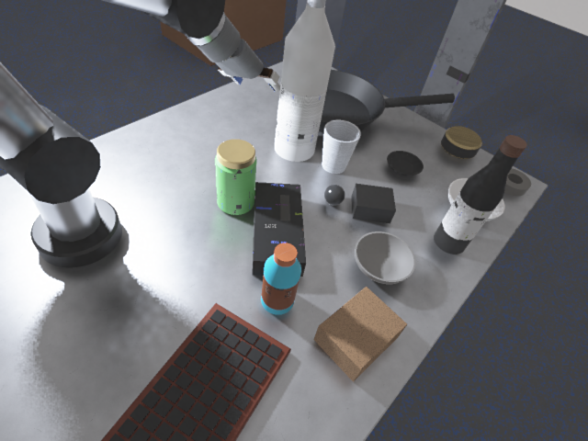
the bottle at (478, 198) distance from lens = 61.5 centimetres.
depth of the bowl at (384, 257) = 68.6 centimetres.
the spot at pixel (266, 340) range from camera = 54.9 centimetres.
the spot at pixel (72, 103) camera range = 226.1 centimetres.
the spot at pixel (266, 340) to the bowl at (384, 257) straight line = 25.9 centimetres.
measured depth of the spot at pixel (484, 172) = 60.3 centimetres.
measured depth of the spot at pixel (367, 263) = 67.4 centimetres.
